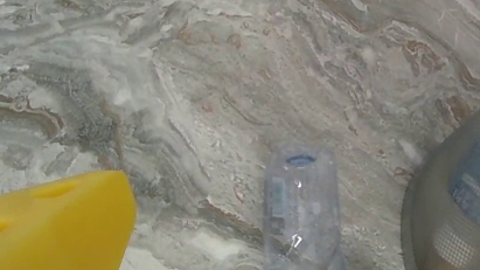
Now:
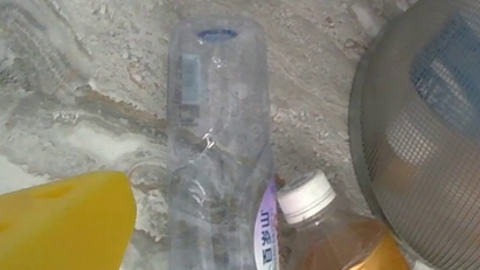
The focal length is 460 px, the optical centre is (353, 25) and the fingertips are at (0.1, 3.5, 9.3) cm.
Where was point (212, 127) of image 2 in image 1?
[294, 237]
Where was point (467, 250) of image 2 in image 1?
out of view
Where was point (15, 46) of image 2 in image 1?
[161, 169]
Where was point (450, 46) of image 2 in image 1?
[476, 162]
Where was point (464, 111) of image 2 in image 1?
out of view
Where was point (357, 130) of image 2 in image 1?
[409, 243]
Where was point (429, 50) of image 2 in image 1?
[460, 167]
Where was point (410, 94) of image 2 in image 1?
[449, 203]
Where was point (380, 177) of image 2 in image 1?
out of view
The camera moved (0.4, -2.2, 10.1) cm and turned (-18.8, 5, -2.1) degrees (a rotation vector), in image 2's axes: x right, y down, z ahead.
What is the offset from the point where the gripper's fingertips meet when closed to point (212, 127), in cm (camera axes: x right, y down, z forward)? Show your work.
Match in image 1: (294, 237)
Lens distortion: small
Without the rotation = (294, 237) rotated by (18.8, -5, 2.1) degrees = (255, 72)
Parallax in y = 72 - 127 = -55 px
Pixels from centre = 72 - 25 = 47 px
Depth = (focal length × move down - pixels from centre × move ahead) / parallax = (460 × (-2.2) - 47 × 10.1) / (-55) = (-1012 - 474.7) / (-55) = -1486.7 / (-55) = 27.0 cm
Right of the camera = (x - centre x) × depth / focal length = (212 - 353) × 27.0 / 460 = -8.3 cm
Down from the camera = (y - centre y) × depth / focal length = (127 - 25) × 27.0 / 460 = 6.0 cm
From the fingertips = (right, down, depth) - fingertips = (-8.3, 6.0, 27.0) - (0.1, 3.5, 9.3) = (-8.4, 2.5, 17.7) cm
Between the fingers? no
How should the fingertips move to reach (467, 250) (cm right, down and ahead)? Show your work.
Match in image 1: out of view, so can't triangulate
Depth ≈ 24.0 cm
Right of the camera ≈ 6.0 cm
Down from the camera ≈ 11.9 cm
From the fingertips = (right, down, depth) - fingertips = (6.0, 11.9, 24.0) - (0.1, 3.5, 9.3) = (5.9, 8.4, 14.7) cm
Between the fingers? no
